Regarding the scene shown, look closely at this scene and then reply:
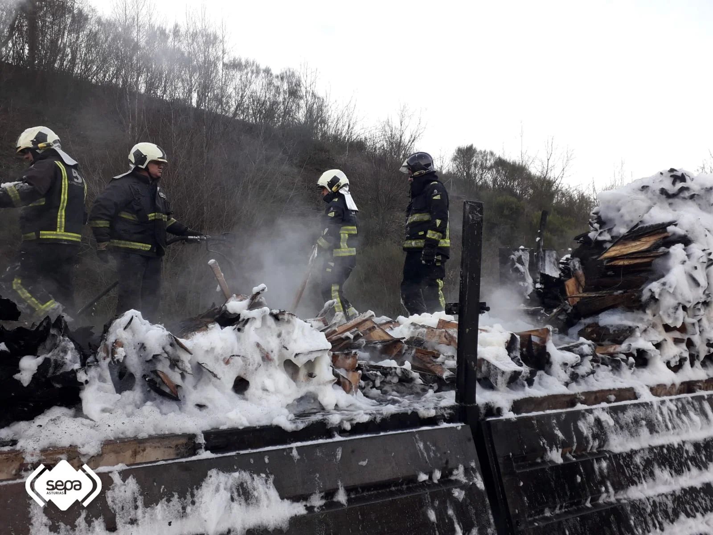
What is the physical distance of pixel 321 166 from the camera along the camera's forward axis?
1686 centimetres

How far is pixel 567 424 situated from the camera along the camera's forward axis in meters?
2.14

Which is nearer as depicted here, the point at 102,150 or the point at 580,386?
the point at 580,386

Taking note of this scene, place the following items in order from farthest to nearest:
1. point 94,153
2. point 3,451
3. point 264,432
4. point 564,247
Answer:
point 564,247 → point 94,153 → point 264,432 → point 3,451

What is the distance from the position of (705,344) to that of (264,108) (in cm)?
1281

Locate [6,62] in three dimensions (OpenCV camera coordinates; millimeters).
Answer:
(-8077, -4735, 12086)

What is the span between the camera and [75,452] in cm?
135

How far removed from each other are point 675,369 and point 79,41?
14588 mm

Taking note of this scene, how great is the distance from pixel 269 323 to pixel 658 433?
6.05 feet

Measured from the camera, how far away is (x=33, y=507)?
1.22 metres

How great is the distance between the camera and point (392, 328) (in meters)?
3.42

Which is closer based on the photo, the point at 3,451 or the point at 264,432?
the point at 3,451

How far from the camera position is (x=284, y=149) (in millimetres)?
14961

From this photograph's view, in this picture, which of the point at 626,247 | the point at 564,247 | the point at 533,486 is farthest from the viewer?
the point at 564,247

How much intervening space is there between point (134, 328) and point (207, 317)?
43.2 inches

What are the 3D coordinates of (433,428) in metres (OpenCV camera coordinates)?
(0.27, 0.57, 1.86)

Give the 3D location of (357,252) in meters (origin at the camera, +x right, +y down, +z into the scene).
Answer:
(0.03, -0.39, 13.30)

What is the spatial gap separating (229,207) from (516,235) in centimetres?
1311

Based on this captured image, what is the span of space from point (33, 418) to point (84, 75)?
45.3 feet

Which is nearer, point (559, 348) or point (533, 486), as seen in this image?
point (533, 486)

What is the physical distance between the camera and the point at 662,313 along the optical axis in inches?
115

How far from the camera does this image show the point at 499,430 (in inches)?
76.9

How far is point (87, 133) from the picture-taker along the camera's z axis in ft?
37.9
